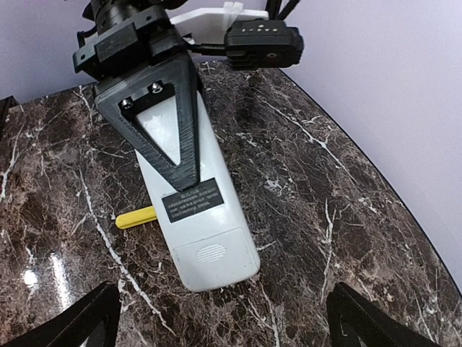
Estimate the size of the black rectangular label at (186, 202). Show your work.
Physical size ≈ 3.6 cm
Opposite edges: (166, 211), (219, 190)
Apparent size = √((219 - 166)² + (211 - 190)²) = 57 px
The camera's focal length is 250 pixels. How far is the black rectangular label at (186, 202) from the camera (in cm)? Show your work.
Depth = focal length × physical size / apparent size = 250 × 3.6 / 57 = 15.8 cm
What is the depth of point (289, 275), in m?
0.297
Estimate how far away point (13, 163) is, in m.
0.333
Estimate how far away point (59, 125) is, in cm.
40.1
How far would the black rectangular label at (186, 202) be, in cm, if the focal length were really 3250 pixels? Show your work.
Depth = focal length × physical size / apparent size = 3250 × 3.6 / 57 = 205.3 cm
